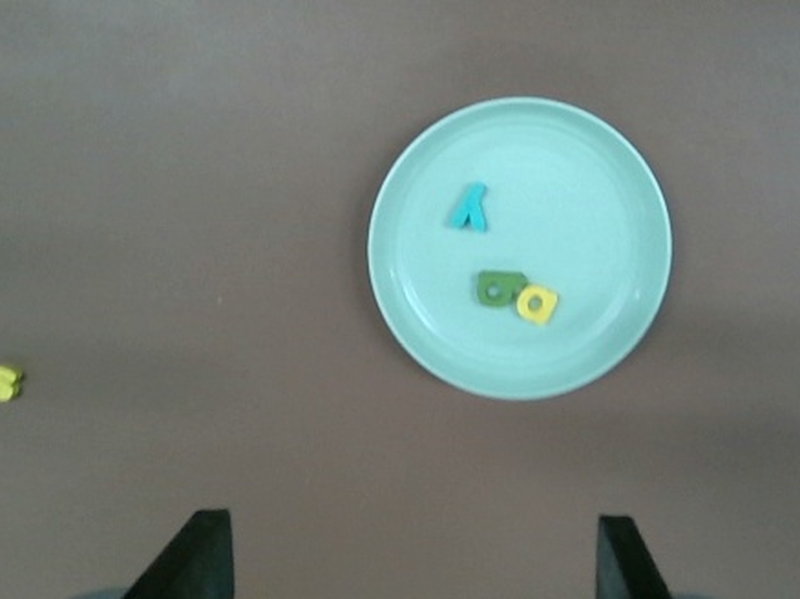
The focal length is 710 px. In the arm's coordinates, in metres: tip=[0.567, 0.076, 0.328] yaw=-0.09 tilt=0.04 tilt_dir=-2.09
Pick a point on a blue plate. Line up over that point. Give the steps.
Blue plate: pixel (574, 203)
Where the gripper would land: (455, 293)
Gap right in the picture ≈ 0.081 m
Gap up in the picture ≈ 0.061 m
Picture right, in the arm's axes = (cos(yaw), sin(yaw)) = (cos(-0.09), sin(-0.09)) = (0.996, -0.090)
Picture up, in the arm's axes = (-sin(yaw), cos(yaw)) = (0.090, 0.996)
Move = gap right · picture right + gap up · picture up = 0.081 · (0.996, -0.090) + 0.061 · (0.090, 0.996) = (0.086, 0.053) m
Target = tip + move = (0.567, 0.076) + (0.086, 0.053) = (0.653, 0.129) m
Length of the move = √(0.086² + 0.053²) = 0.101 m
Lined up already (within 0.02 m)? 0.101 ≥ 0.02, so no
